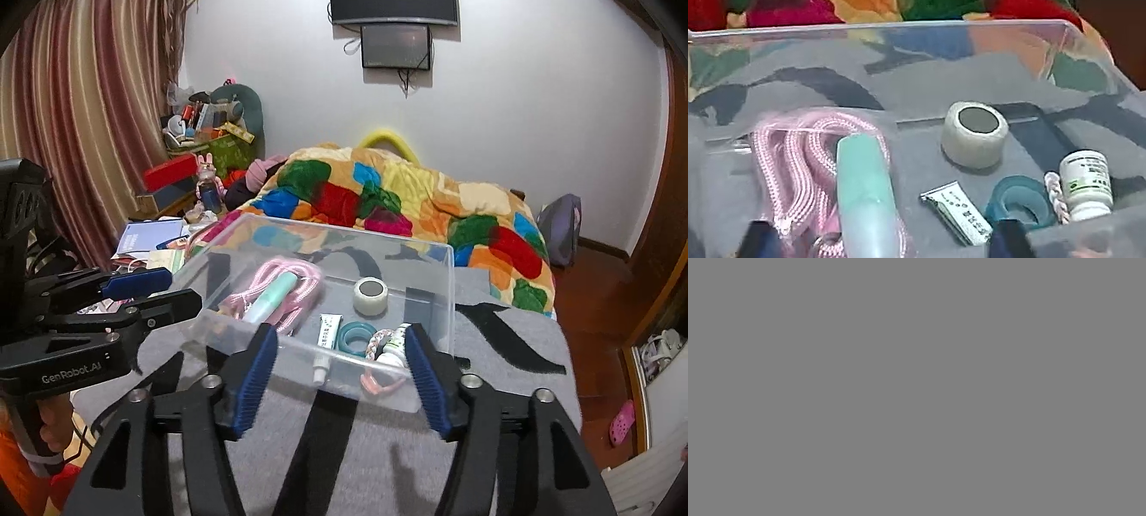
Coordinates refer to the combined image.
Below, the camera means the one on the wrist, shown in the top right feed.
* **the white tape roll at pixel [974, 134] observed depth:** 292 mm
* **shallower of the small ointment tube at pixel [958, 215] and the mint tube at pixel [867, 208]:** The mint tube
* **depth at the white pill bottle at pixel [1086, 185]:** 262 mm
